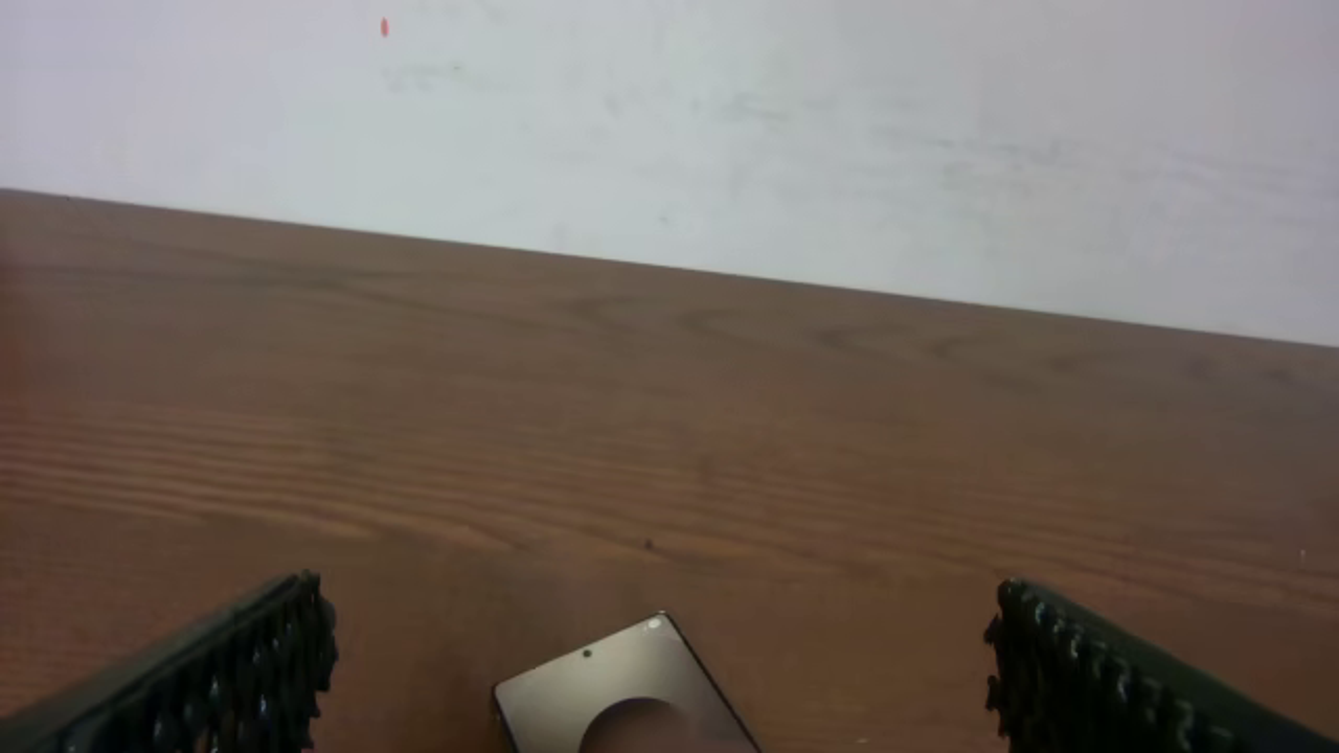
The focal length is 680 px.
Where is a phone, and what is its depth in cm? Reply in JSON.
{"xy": [624, 697], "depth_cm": 24.7}
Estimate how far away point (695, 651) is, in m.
0.270
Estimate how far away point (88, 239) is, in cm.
50.5
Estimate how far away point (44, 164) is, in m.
0.548
